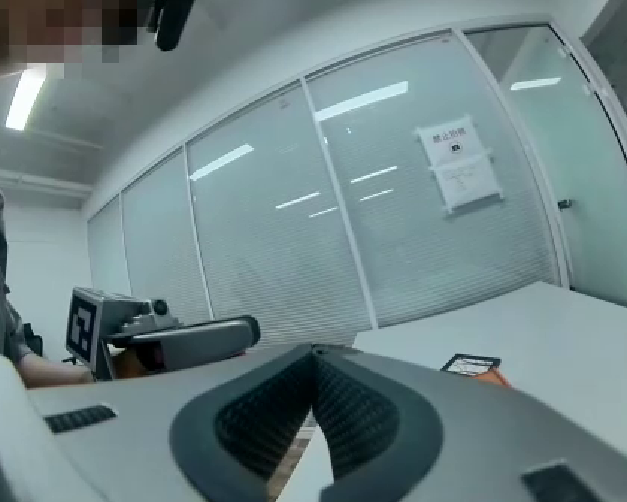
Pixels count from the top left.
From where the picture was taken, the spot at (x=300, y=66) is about 127 centimetres away.
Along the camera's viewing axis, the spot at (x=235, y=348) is 17 centimetres out.
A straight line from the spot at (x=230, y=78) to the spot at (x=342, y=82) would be 96 centimetres long.
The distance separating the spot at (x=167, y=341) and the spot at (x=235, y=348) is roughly 5 centimetres.
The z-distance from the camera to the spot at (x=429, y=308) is 112 centimetres.
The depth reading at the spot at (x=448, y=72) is 100 centimetres.
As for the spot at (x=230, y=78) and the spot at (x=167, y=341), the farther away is the spot at (x=230, y=78).
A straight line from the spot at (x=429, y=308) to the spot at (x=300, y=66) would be 175 centimetres long.
